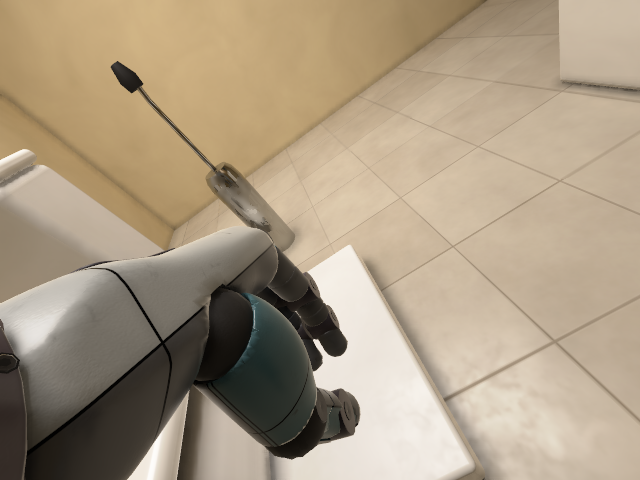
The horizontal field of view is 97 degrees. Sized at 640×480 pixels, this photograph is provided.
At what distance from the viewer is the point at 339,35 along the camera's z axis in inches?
66.54

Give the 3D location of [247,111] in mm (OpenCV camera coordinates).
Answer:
(-465, -824, 1801)

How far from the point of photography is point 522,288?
590mm

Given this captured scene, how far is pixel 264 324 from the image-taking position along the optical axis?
96 mm

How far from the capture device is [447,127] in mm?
1109

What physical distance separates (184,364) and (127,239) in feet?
2.97

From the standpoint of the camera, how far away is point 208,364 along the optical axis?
3.37 inches

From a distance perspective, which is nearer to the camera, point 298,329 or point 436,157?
point 298,329

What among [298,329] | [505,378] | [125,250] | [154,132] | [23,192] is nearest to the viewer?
[298,329]

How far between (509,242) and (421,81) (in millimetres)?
1206

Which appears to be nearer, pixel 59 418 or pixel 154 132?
pixel 59 418

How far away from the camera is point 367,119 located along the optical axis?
5.136 feet

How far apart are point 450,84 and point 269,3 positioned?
107.2 cm

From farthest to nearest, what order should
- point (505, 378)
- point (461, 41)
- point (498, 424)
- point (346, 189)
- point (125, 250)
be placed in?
point (461, 41) > point (346, 189) > point (125, 250) > point (505, 378) > point (498, 424)

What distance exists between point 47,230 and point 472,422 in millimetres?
964

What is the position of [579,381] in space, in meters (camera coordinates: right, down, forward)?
(0.421, 0.230, 0.456)

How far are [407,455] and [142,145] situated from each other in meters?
2.05

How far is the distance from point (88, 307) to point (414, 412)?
534 mm

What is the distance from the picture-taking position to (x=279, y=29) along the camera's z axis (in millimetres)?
1607

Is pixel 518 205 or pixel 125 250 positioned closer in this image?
pixel 518 205

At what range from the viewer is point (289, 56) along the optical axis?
1690 millimetres

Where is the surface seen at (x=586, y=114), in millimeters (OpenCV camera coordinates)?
(751, -354, 792)

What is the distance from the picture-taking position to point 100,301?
0.214 ft
